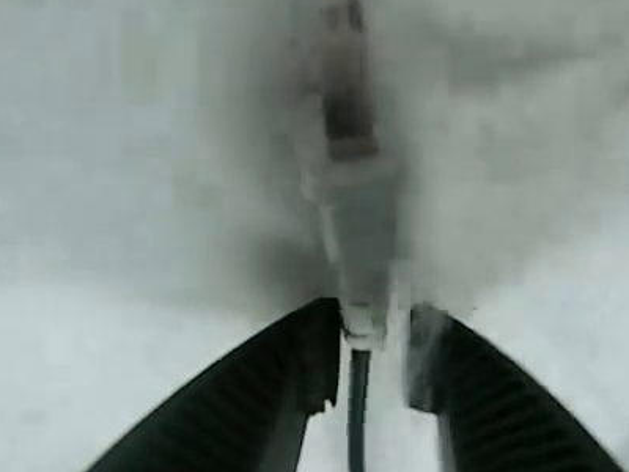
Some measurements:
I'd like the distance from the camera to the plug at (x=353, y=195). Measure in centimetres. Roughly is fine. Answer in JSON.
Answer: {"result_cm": 11}
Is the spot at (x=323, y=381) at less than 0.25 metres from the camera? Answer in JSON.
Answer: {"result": true}
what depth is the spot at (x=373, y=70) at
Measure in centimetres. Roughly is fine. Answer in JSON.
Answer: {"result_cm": 11}
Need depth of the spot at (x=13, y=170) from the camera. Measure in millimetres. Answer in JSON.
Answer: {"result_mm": 104}
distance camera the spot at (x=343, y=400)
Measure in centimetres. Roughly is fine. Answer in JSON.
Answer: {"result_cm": 14}
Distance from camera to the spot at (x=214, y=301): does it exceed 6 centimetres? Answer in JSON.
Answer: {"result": true}
